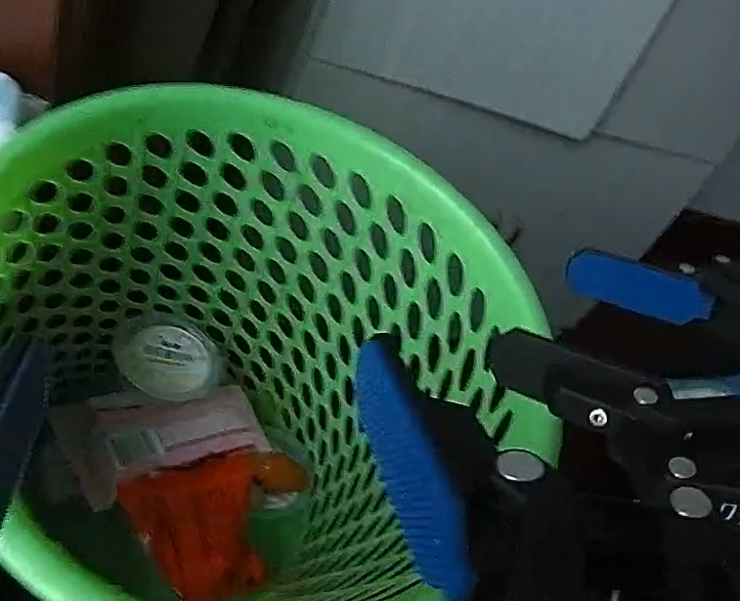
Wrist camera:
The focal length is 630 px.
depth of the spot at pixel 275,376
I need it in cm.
I'd estimate 44.7cm.
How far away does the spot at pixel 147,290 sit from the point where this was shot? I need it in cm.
Around 38.0cm.
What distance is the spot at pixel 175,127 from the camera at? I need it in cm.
Its depth is about 30.0cm.
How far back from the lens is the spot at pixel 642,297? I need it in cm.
23.0cm from the camera.
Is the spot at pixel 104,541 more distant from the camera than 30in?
no
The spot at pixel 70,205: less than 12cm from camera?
no
